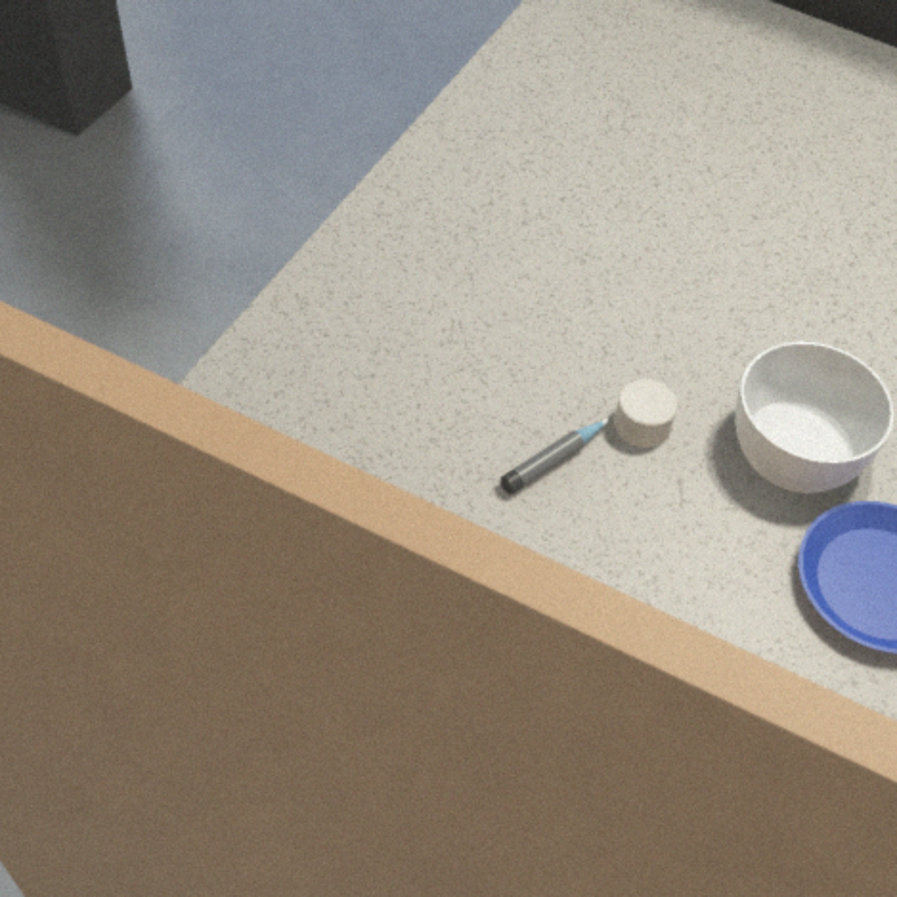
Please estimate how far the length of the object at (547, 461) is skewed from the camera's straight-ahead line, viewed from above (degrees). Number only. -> 48
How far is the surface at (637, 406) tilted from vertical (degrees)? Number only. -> 89
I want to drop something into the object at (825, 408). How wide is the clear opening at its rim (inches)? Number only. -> 5
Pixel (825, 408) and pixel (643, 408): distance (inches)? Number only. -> 7
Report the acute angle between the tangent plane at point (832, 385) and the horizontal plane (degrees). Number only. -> 76
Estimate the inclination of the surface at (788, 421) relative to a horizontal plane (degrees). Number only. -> 0
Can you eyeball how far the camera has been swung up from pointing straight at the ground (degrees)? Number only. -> 37
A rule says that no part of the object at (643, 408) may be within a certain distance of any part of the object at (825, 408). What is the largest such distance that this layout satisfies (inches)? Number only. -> 2
